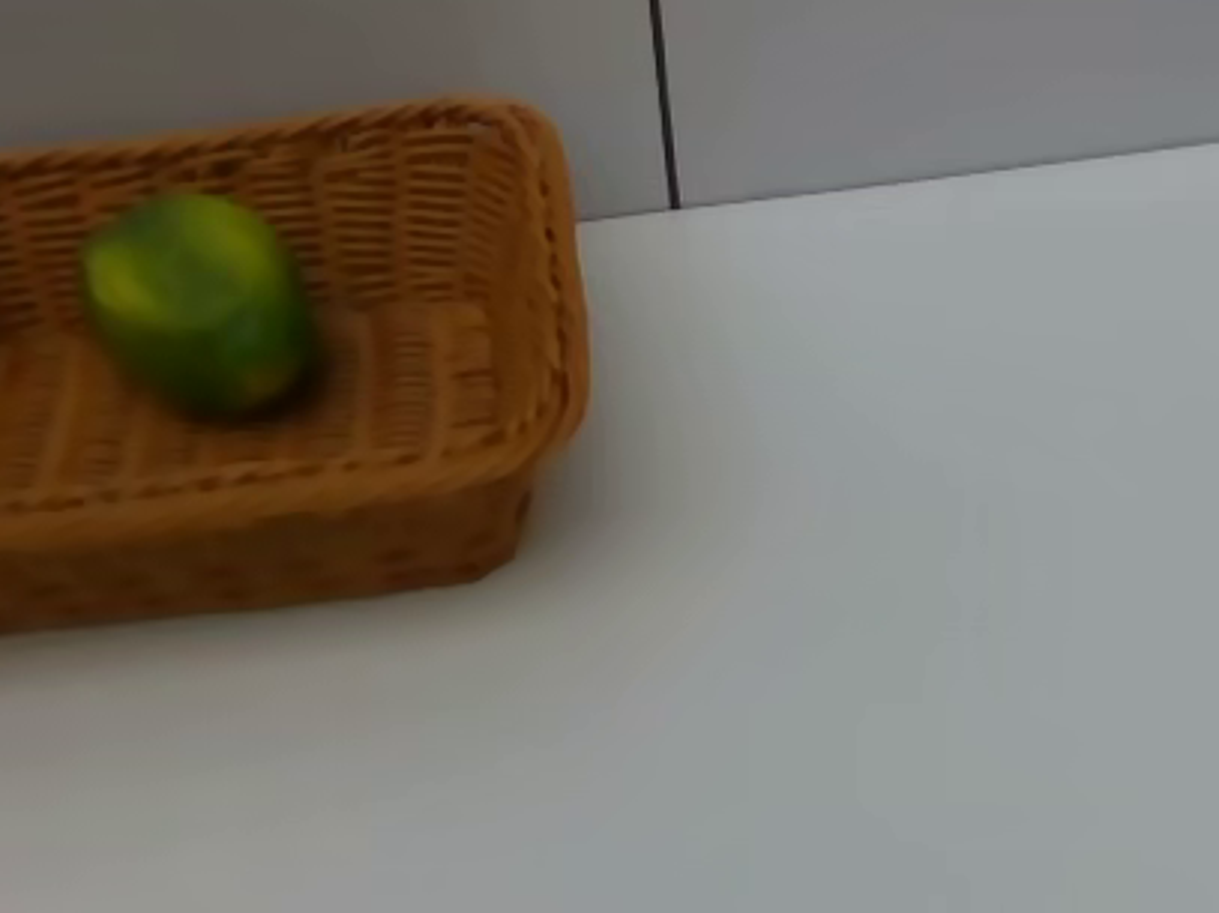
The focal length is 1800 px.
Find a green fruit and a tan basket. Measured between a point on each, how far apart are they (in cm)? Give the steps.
Green fruit: pixel (193, 282), depth ≈ 54.8 cm
Tan basket: pixel (187, 504), depth ≈ 47.4 cm
Offset in the image plane ≈ 7.6 cm
Depth offset = 54.8 - 47.4 = 7.4 cm
Distance = √(offset in the image plane² + depth offset²) = √(7.6² + 7.4²) = 10.6 cm
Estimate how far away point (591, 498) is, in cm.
56.5
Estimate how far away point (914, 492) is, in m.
0.554
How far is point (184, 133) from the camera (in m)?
0.594
